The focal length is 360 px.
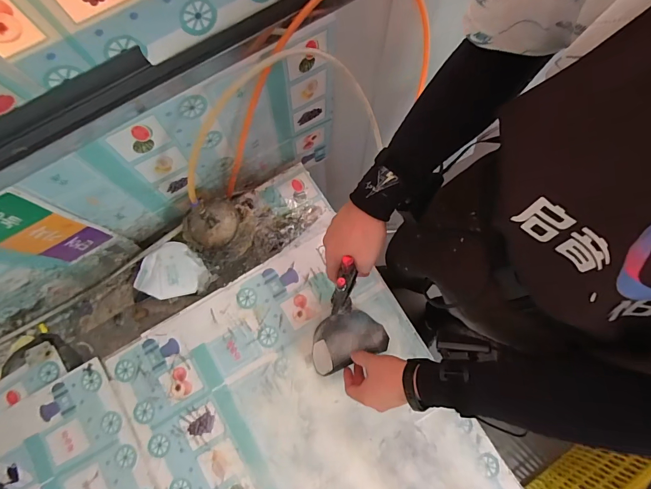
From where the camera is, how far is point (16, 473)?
25.35 inches

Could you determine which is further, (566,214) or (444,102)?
(444,102)

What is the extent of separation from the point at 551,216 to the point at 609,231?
0.04 meters

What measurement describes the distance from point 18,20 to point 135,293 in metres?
0.51

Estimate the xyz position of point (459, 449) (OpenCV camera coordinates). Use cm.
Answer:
(24.0, 36.8, 64.0)

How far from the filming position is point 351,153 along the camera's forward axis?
1051mm

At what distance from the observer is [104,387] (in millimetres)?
662

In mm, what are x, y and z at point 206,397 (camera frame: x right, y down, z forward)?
(-219, 282, 660)

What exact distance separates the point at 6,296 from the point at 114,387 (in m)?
0.24

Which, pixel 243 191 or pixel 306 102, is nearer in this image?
pixel 306 102

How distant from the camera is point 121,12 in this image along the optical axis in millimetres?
332

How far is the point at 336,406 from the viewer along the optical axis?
65.2 cm

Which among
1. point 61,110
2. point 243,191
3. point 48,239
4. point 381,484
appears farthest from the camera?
point 243,191

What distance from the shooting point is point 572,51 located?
0.26m

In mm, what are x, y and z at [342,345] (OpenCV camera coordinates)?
(32, 185, 651)

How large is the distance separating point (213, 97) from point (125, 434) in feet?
1.99

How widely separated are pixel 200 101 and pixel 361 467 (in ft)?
2.11

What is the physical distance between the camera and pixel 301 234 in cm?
72.1

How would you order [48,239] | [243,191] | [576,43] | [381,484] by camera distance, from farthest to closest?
1. [243,191]
2. [381,484]
3. [48,239]
4. [576,43]

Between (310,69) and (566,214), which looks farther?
(310,69)

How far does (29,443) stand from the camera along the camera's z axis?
0.65m

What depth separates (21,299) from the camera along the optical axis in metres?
0.65

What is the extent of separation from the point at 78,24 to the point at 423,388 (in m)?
0.55
